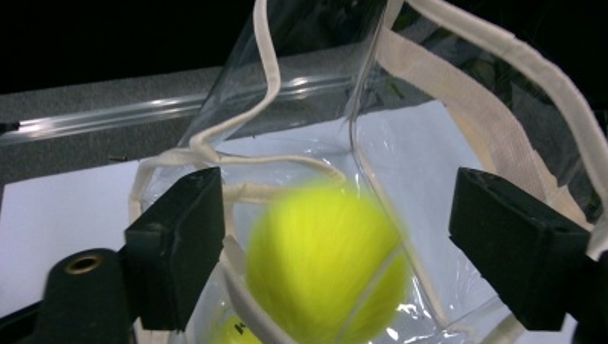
Estimate the camera's range to point (424, 47). Answer in cm. Reply in plain English.
Around 21.8 centimetres.

Please report the distance between the lens and point (233, 140). Answer in cm. Reply in plain English.
37.9 centimetres, roughly.

So how far is point (83, 89) from point (233, 140)? Answer in cm. Reply in plain English.
Looks like 120.8 centimetres.

